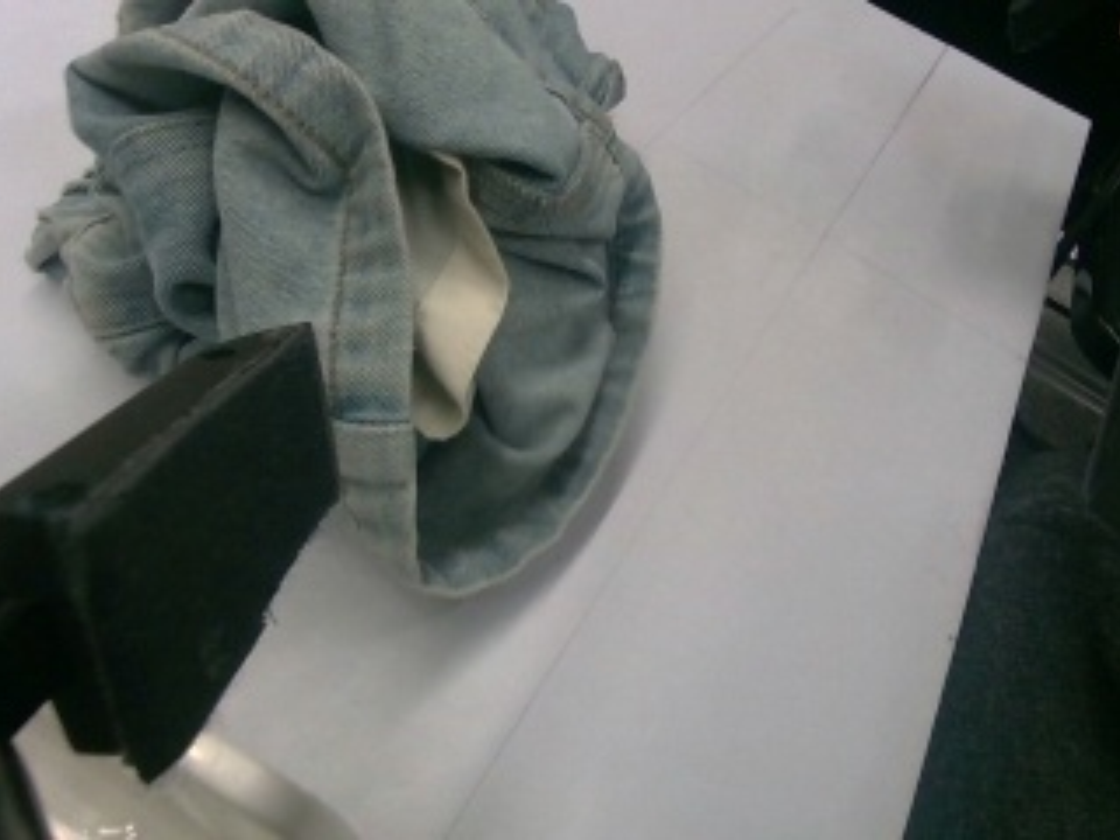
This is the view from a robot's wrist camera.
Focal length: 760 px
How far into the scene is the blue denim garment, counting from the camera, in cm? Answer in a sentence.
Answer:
The camera is 16.7 cm from the blue denim garment.
